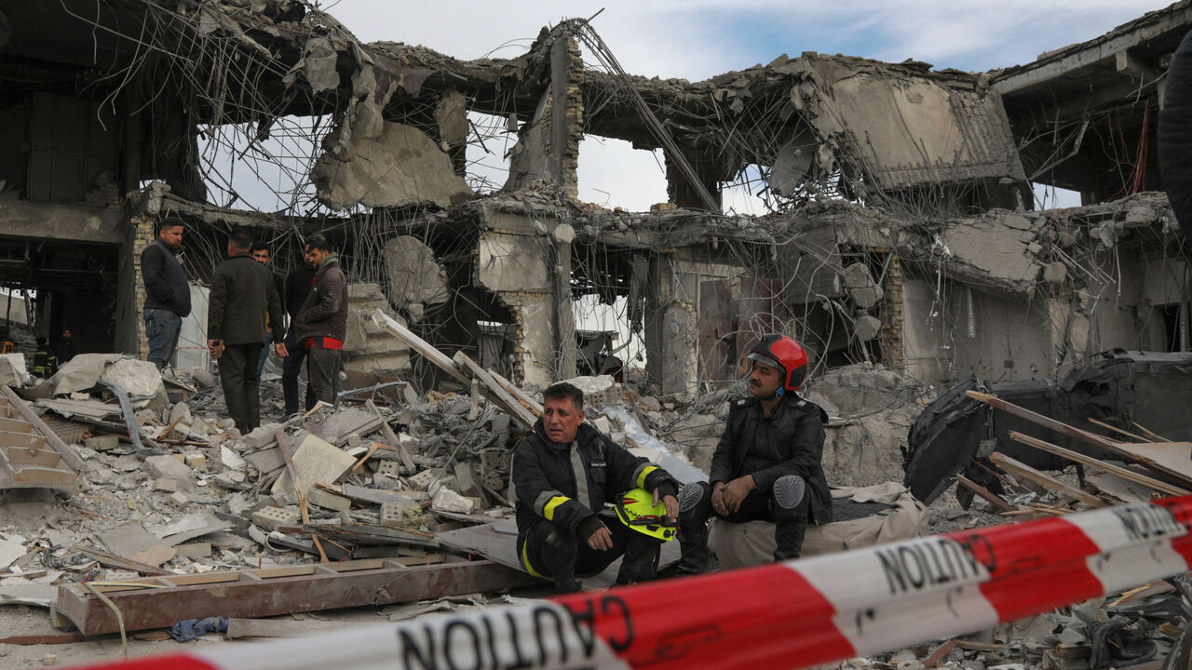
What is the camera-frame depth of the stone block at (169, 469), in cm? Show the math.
Edge pixels: (142, 464), (196, 480)
Real size parallel to the image plane ≈ 40.4 cm
Size in pixels = √((196 − 142)² + (480 − 464)²) = 56 px
Focal length ≈ 880 px
Distance = focal length × real size / size in pixels = 880 × 40.4 / 56 = 634.9 cm
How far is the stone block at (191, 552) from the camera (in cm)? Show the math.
Edge pixels: (176, 550), (212, 550)
Real size parallel to the image plane ≈ 21.3 cm
Size in pixels = 212 − 176 = 36 px
Distance = focal length × real size / size in pixels = 880 × 21.3 / 36 = 520.7 cm
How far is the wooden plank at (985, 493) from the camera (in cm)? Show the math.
Edge pixels: (956, 476), (1014, 509)
Real size parallel to the image plane ≈ 41.4 cm
Size in pixels = √((1014 − 956)² + (509 − 476)²) = 67 px
Distance = focal length × real size / size in pixels = 880 × 41.4 / 67 = 543.8 cm
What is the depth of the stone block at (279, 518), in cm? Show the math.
Edge pixels: (251, 518), (300, 516)
Real size parallel to the image plane ≈ 31.6 cm
Size in pixels = √((300 − 251)² + (518 − 516)²) = 49 px
Distance = focal length × real size / size in pixels = 880 × 31.6 / 49 = 567.5 cm
